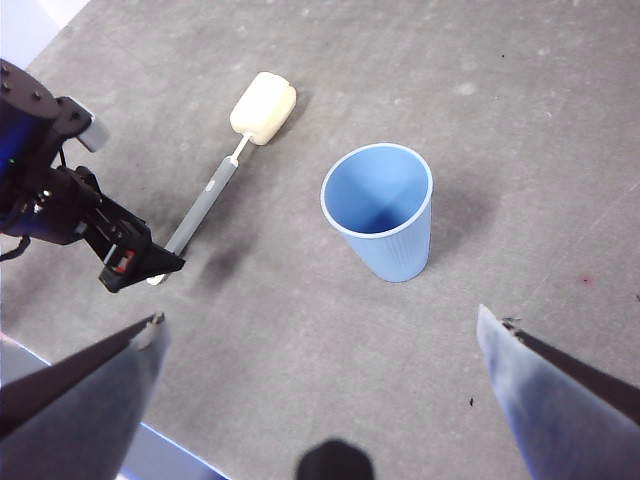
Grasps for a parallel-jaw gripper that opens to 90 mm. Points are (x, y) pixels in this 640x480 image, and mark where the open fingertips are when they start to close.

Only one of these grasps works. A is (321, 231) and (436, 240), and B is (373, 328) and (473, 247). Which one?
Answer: A

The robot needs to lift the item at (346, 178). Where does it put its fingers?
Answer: [[325, 238], [442, 228]]

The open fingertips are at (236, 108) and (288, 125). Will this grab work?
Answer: Yes

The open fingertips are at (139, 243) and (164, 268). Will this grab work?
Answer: No

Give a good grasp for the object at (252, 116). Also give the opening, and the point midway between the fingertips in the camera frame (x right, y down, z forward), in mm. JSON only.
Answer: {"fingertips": [[222, 155], [251, 173]], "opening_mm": 55, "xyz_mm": [-107, -87, 528]}

